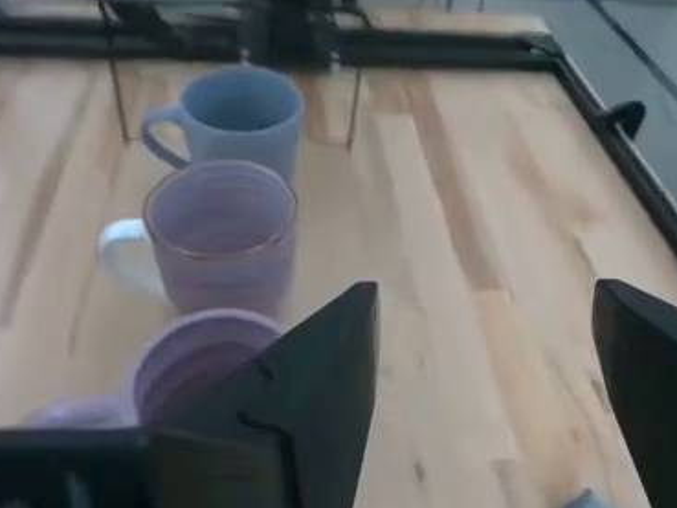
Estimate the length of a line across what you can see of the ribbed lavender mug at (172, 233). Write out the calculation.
True size ≈ 11.0 cm
Opposite edges: (104, 230), (294, 241)
Apparent size = √((294 - 104)² + (241 - 230)²) = 190 px
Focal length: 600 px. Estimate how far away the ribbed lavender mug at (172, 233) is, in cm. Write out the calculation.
Distance from the camera = focal length × true size / apparent size = 600 × 11.0 / 190 = 34.7 cm
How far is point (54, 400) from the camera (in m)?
0.40
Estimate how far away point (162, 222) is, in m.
0.34
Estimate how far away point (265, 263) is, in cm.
34.6
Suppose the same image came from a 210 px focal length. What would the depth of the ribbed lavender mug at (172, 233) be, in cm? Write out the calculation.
Distance from the camera = focal length × true size / apparent size = 210 × 11.0 / 190 = 12.2 cm
